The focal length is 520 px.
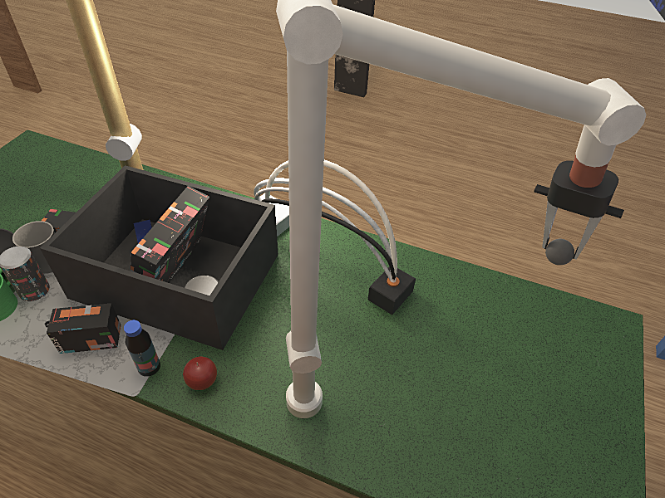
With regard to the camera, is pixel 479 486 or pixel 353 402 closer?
pixel 479 486

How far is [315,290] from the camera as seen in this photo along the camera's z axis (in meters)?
0.768

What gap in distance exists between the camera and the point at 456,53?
0.524 metres

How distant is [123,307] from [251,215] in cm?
35.0

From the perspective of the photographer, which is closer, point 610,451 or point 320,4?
point 320,4

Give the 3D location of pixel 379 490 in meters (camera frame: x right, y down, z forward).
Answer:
(0.084, 0.434, 0.937)

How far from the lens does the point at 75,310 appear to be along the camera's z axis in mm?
1086

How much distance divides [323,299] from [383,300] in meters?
0.143

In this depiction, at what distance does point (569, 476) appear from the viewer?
0.964m

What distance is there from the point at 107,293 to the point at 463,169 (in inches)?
84.26

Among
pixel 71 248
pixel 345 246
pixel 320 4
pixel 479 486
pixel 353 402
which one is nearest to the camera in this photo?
pixel 320 4

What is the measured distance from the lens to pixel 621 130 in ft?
1.977

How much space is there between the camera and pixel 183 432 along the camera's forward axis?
176.9cm

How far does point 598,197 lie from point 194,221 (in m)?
0.825

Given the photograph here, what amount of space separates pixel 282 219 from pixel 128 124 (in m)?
0.439

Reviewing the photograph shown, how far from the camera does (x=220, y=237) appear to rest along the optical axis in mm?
1330

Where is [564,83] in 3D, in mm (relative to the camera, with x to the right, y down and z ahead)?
(254, -182, 571)

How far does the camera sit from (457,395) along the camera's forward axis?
3.509 feet

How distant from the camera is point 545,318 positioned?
1.212 m

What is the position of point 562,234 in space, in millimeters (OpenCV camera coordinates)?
(1102, -70, 2496)

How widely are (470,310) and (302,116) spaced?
81.3 centimetres

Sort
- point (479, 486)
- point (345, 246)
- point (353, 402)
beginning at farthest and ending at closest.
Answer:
point (345, 246)
point (353, 402)
point (479, 486)

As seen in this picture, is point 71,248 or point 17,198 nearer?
point 71,248
